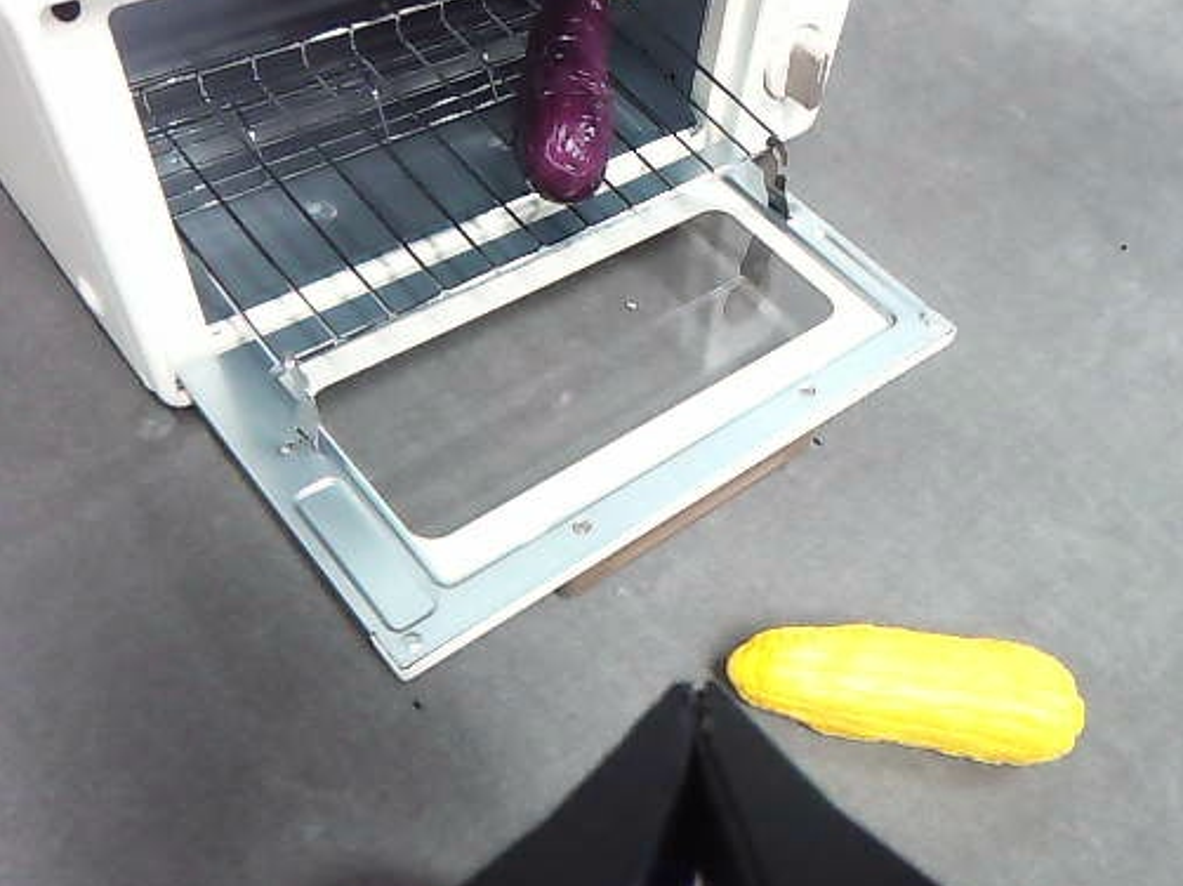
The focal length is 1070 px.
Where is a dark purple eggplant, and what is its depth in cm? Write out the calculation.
Position in the image: (566, 93)
Edge pixels: (523, 77), (611, 88)
Size in pixels = √((611 - 523)² + (88 - 77)²) = 89 px
Real size ≈ 4.0 cm
Distance from the camera = focal length × real size / size in pixels = 1070 × 4.0 / 89 = 48.1 cm
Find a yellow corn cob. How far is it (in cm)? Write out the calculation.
Position in the image: (908, 689)
Edge pixels: (723, 667), (1086, 712)
Size in pixels = √((1086 - 723)² + (712 - 667)²) = 366 px
Real size ≈ 13.8 cm
Distance from the camera = focal length × real size / size in pixels = 1070 × 13.8 / 366 = 40.3 cm
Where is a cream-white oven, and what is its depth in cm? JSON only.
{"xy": [17, 76], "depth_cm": 31.8}
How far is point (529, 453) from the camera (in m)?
0.474
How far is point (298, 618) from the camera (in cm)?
41.5
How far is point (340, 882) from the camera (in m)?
0.363
